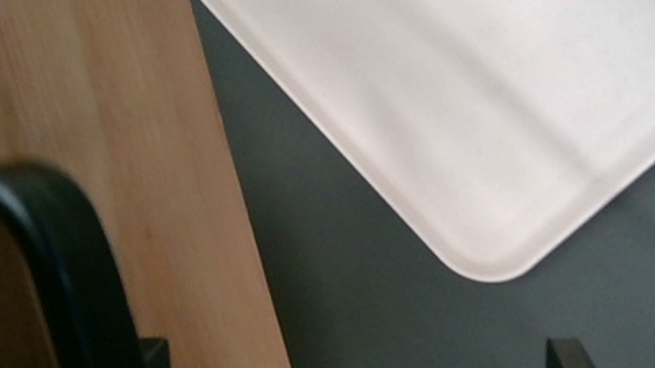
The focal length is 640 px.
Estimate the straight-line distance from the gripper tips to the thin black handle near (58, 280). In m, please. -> It's 0.074 metres.
